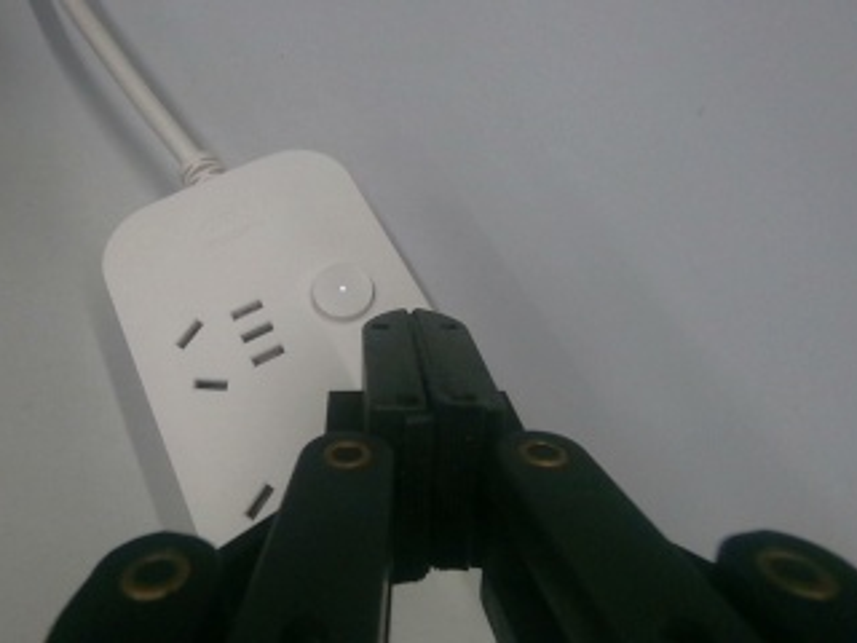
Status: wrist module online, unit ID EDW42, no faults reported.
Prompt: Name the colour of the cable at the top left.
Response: The cable is white.

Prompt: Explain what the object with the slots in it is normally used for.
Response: It is a power strip, used to supply electricity to several plugged-in devices.

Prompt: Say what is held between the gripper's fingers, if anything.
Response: Nothing, the fingers are closed.

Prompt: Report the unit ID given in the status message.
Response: EDW42

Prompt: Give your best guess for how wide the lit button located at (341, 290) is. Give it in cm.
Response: 1.5 centimeters.

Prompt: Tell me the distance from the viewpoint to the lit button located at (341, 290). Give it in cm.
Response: 13.7 centimeters.

